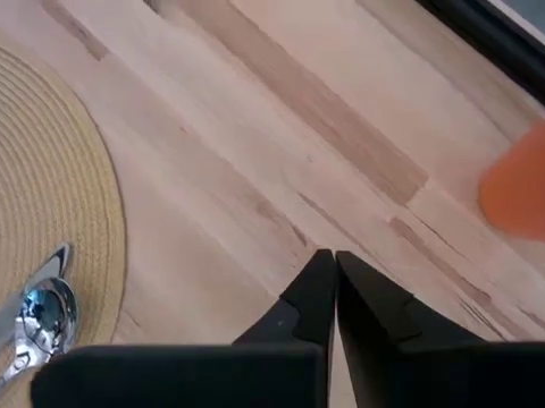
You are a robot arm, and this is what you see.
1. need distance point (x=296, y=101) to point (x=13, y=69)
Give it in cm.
21.0 cm
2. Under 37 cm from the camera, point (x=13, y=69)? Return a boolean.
True
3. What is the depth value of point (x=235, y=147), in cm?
25.9 cm
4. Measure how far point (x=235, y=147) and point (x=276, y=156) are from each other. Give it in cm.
2.9 cm
